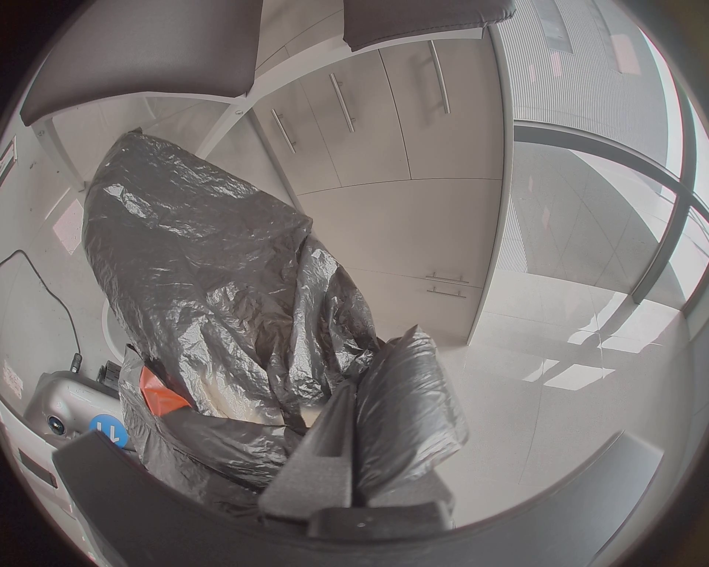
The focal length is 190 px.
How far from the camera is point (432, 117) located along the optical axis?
301 millimetres

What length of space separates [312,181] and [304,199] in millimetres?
99

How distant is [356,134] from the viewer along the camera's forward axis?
408mm

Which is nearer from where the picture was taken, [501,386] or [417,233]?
[417,233]

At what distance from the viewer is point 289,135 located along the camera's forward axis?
1.583 ft

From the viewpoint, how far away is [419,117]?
31.4cm

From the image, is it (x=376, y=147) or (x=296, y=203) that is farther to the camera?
(x=296, y=203)

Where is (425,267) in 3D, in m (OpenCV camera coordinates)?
(0.251, -0.052, 0.651)

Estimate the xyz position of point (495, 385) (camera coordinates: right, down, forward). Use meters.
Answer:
(0.625, 0.456, 0.663)

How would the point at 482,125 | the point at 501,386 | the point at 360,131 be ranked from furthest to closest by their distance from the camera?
1. the point at 501,386
2. the point at 360,131
3. the point at 482,125

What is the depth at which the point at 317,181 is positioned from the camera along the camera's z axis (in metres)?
0.583

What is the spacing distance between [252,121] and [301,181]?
1.107 ft

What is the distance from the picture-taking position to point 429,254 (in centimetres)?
59.6

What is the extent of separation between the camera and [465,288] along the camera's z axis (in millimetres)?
618

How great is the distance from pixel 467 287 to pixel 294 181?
2.384 feet

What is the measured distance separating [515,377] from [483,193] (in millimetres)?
809

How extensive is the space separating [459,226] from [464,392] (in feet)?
2.330

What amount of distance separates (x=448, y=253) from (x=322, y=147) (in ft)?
1.625

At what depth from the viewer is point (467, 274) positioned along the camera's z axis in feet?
1.892

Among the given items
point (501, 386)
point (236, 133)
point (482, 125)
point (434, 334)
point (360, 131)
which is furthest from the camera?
point (434, 334)

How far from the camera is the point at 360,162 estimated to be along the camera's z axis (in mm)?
467

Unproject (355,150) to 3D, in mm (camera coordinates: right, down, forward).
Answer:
(4, -350, 444)

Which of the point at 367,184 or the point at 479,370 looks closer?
the point at 367,184
